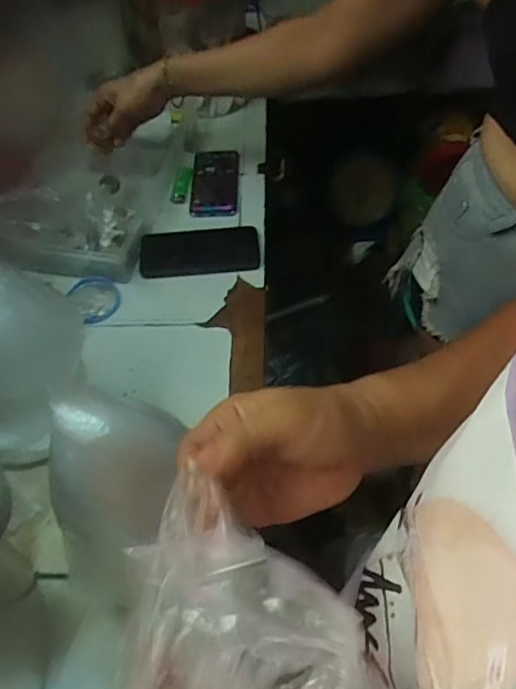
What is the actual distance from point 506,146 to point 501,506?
505 millimetres

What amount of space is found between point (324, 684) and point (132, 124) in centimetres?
74.5

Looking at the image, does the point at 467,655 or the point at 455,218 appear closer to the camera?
the point at 467,655

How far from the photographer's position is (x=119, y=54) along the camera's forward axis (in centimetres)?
101.0

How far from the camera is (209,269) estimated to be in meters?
0.76

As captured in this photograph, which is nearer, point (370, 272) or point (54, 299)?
point (54, 299)

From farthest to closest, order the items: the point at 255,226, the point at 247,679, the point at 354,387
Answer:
the point at 255,226, the point at 354,387, the point at 247,679

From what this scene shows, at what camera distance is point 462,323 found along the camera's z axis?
2.479ft

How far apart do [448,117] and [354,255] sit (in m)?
0.44

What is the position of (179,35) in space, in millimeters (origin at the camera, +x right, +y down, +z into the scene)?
(-154, -607, 1048)

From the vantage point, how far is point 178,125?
2.927 feet

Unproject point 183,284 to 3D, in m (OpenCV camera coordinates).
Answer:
(-0.105, -0.084, 0.747)

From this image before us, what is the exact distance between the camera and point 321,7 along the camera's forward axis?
865 mm

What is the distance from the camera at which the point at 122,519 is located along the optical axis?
13.68 inches

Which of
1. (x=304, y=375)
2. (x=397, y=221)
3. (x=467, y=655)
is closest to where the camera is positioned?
(x=467, y=655)

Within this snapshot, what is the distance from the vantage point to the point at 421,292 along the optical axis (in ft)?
2.62

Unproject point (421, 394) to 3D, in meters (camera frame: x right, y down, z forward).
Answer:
(0.103, 0.031, 0.336)

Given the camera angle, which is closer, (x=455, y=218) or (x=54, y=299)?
(x=54, y=299)

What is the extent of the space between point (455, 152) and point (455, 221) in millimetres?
688

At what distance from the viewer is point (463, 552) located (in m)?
0.21

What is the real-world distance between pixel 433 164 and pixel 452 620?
1281mm

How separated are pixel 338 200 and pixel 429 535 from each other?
129.8 cm

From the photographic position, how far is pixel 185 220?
2.640 ft
